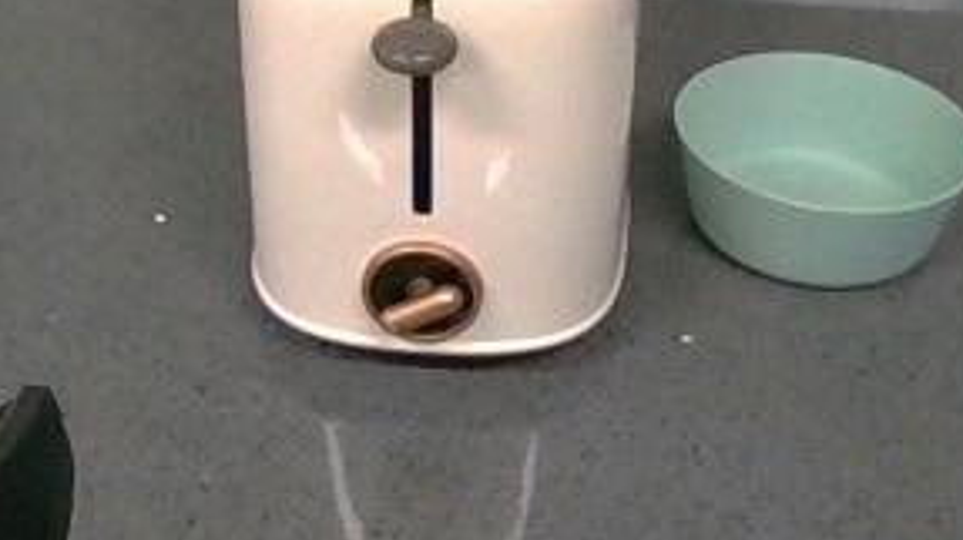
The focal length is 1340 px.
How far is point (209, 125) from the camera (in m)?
0.615
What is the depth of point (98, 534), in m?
0.405
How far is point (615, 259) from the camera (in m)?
0.475
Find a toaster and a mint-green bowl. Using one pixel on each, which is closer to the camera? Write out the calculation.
Toaster: at (441, 28), depth ≈ 38.3 cm
Mint-green bowl: at (827, 162), depth ≈ 58.6 cm
Compare the depths: 38.3 < 58.6
Answer: toaster
